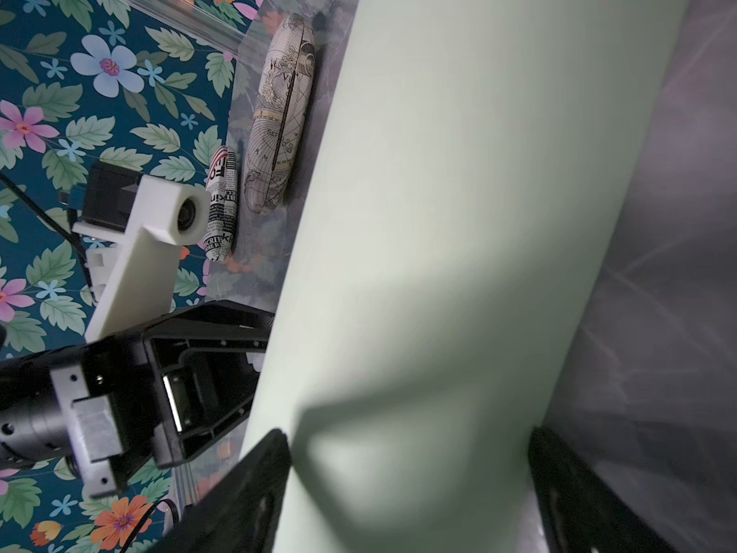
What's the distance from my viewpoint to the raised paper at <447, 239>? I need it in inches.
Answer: 2.9 inches
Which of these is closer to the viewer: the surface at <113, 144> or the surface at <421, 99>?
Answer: The surface at <421, 99>
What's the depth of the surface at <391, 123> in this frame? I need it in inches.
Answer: 3.1 inches
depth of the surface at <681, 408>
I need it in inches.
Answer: 2.6 inches
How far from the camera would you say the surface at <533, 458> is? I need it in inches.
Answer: 3.5 inches
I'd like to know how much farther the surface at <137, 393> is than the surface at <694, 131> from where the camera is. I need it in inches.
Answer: 3.7 inches
